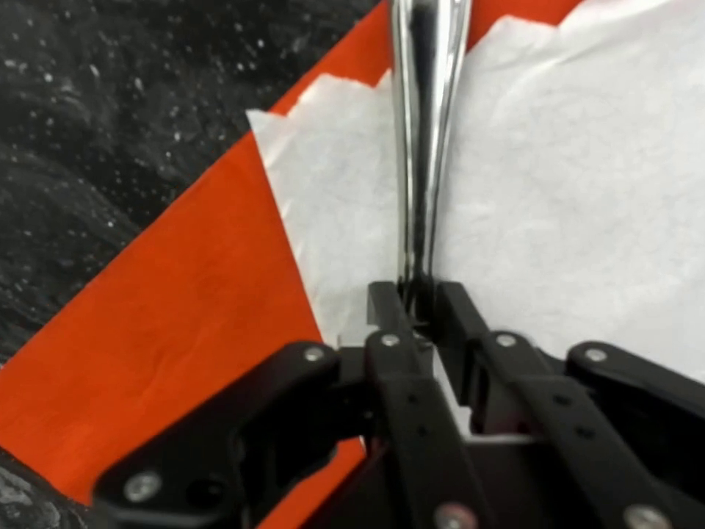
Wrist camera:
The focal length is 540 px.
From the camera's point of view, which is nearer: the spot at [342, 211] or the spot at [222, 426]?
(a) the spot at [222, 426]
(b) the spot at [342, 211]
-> (a) the spot at [222, 426]
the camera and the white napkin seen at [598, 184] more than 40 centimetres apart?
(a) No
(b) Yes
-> (a) No
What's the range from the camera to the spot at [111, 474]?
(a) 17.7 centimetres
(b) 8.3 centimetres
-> (b) 8.3 centimetres
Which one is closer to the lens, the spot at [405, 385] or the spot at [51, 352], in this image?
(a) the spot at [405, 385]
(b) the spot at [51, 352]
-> (a) the spot at [405, 385]
